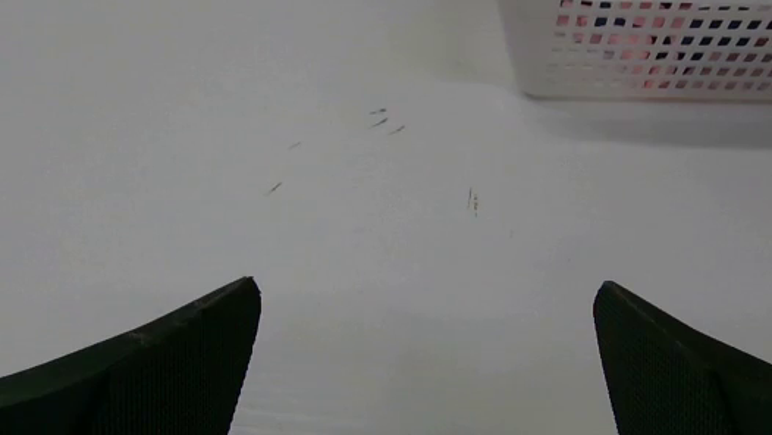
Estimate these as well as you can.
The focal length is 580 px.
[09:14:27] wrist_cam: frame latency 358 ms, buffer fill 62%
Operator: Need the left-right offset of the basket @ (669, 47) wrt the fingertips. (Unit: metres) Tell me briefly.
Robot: Around 0.132 m to the right.
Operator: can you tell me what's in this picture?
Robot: two dark gripper fingers reach in over a pale, scuffed surface, with part of a white plastic basket holding some reddish stuff at the top right.
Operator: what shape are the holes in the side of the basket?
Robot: small rounded rectangles
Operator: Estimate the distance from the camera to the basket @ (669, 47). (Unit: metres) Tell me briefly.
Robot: Looks like 0.330 m.
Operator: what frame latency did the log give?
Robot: 358 ms
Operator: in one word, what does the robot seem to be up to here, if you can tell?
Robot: unclear
